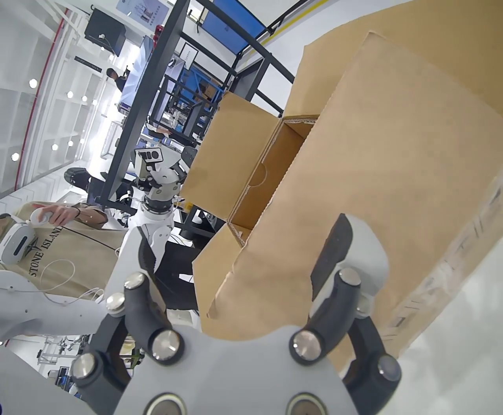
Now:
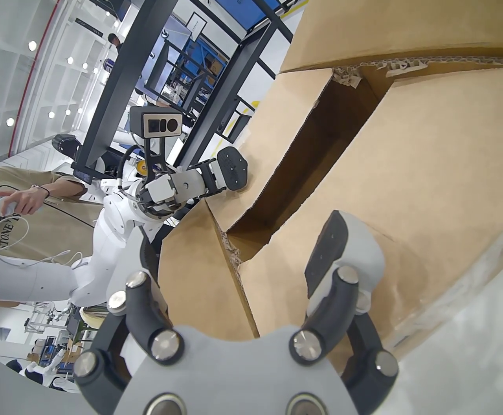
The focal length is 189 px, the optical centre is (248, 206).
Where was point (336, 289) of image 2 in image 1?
on the gripper
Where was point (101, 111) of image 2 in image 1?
[121, 149]
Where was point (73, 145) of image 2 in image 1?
[84, 177]
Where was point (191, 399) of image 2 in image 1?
on the gripper
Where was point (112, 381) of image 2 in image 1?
on the gripper
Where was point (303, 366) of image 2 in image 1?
on the gripper
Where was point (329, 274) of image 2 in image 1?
on the gripper
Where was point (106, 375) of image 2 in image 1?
on the gripper
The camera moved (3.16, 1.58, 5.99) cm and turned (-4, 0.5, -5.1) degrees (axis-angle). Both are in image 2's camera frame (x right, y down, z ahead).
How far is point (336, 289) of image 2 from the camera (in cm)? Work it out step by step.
In image 1: it moves with the camera, so can't triangulate
Depth by eye ≈ 7.0 cm
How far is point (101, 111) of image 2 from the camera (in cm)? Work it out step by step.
In image 1: (121, 149)
Lens distortion: too large to triangulate
Depth by eye ≈ 54.9 cm
